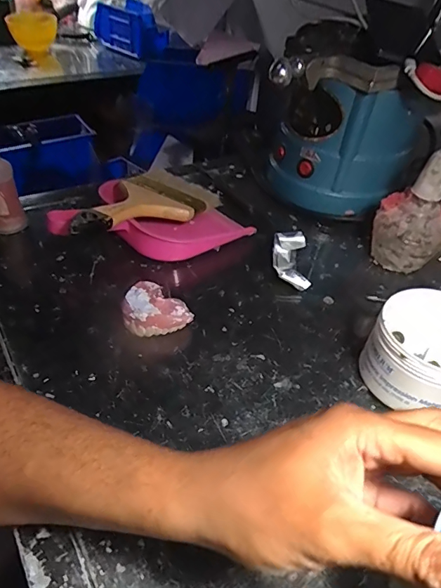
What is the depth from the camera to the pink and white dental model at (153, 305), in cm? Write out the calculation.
Edge pixels: (122, 313), (193, 314)
True size across the line of sight ≈ 6.6 cm
Apparent size = √((193 - 122)² + (314 - 313)²) = 71 px
Focal length ≈ 440 px
Distance from the camera = focal length × true size / apparent size = 440 × 6.6 / 71 = 40.9 cm
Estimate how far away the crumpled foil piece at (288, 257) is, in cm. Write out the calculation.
Edge pixels: (290, 231), (297, 290)
True size across the line of sight ≈ 6.2 cm
Apparent size = √((297 - 290)² + (290 - 231)²) = 59 px
Distance from the camera = focal length × true size / apparent size = 440 × 6.2 / 59 = 46.2 cm
